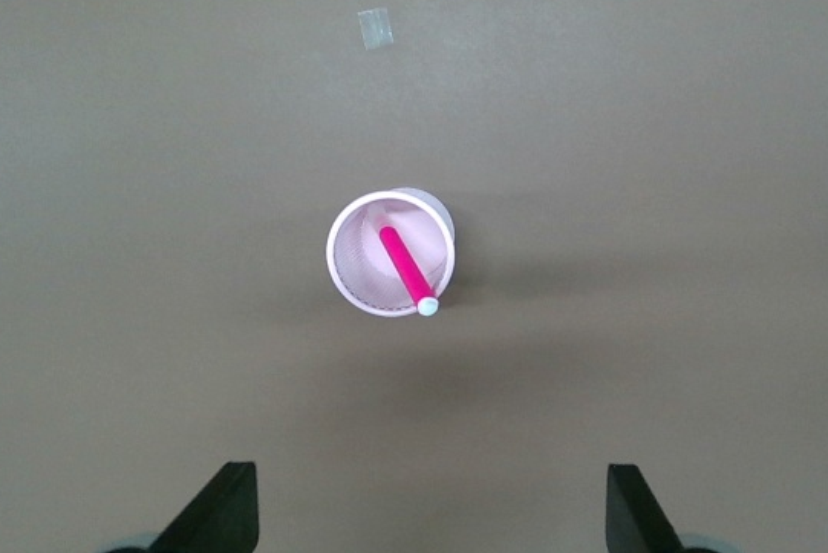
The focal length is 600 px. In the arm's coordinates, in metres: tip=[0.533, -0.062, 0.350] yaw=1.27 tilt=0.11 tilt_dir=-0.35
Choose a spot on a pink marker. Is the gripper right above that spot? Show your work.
Pink marker: at (421, 293)
Going straight down, the gripper lands at: (461, 244)
Error right in the picture ≈ -0.027 m
Error up in the picture ≈ -0.015 m
Picture right, in the arm's axes = (cos(yaw), sin(yaw)) = (cos(1.27), sin(1.27)) = (0.296, 0.955)
Picture up, in the arm's axes = (-sin(yaw), cos(yaw)) = (-0.955, 0.296)
Move = error right * picture right + error up * picture up = -0.027 * (0.296, 0.955) + (-0.015) * (-0.955, 0.296) = (0.006, -0.030) m
Goal = tip + move = (0.533, -0.062) + (0.006, -0.030) = (0.539, -0.092) m
Length of the move = sqrt(0.006^2 + (-0.030)^2) = 0.031 m
Lined up (within 0.02 m)? 0.031 >= 0.02, so no
